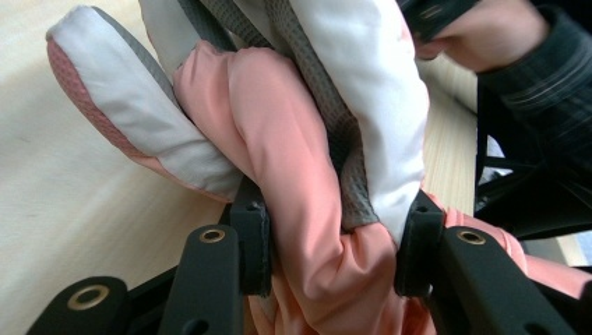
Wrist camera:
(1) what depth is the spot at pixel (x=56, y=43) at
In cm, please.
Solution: approx. 6.5 cm
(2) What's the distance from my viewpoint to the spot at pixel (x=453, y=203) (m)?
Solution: approx. 0.252 m
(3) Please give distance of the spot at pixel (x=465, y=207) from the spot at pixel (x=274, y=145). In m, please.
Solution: approx. 0.242 m
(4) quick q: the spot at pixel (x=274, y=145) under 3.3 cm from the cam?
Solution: no
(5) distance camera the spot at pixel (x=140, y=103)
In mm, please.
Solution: approx. 74 mm
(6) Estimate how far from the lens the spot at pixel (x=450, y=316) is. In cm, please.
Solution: approx. 6.8 cm
